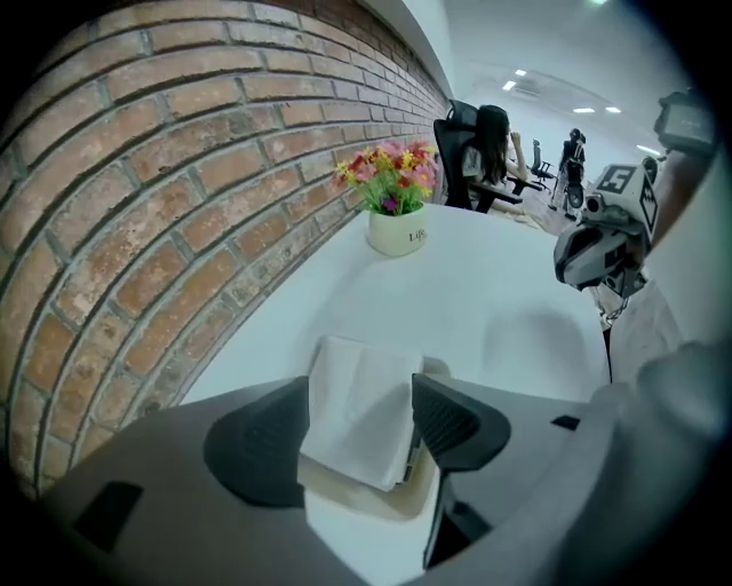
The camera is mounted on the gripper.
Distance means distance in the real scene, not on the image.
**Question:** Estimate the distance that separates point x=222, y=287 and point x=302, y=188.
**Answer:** 24.0 cm

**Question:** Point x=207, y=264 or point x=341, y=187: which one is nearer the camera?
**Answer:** point x=207, y=264

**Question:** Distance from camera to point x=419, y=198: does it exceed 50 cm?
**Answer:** no

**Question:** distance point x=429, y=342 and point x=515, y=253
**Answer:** 29.5 cm

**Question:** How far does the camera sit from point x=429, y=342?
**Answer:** 20.6 cm

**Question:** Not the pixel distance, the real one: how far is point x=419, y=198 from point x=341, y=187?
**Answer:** 22.8 cm

